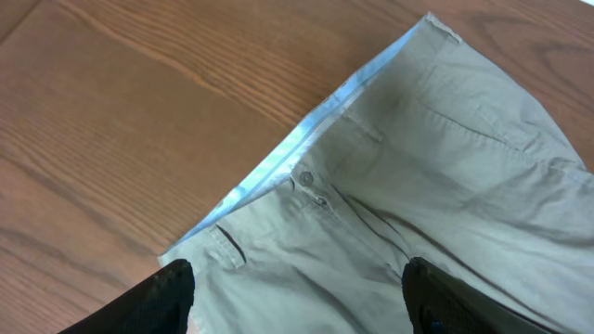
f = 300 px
Query: Work out how far the waistband seen at (278, 171) is from the camera's viewpoint.
[A] 18.6 cm
[B] 34.2 cm
Result: [B] 34.2 cm
Query: What's the straight distance from the waistband seen at (278, 171) over to the spot at (258, 70)?
[A] 7.8 cm
[B] 13.0 cm
[C] 21.7 cm
Result: [B] 13.0 cm
Query: The spot at (200, 309) is how far from the camera?
[A] 30.7 cm
[B] 58.0 cm
[C] 206.3 cm
[D] 109.3 cm
Result: [A] 30.7 cm
Query: i need the depth for the spot at (509, 51)
[A] 68.3 cm
[B] 38.2 cm
Result: [B] 38.2 cm
Query: distance from camera to the spot at (215, 101)?
[A] 16.4 cm
[B] 36.2 cm
[C] 24.4 cm
Result: [B] 36.2 cm
Query: Range to the spot at (258, 70)?
[A] 37.2 cm
[B] 69.0 cm
[C] 20.1 cm
Result: [A] 37.2 cm
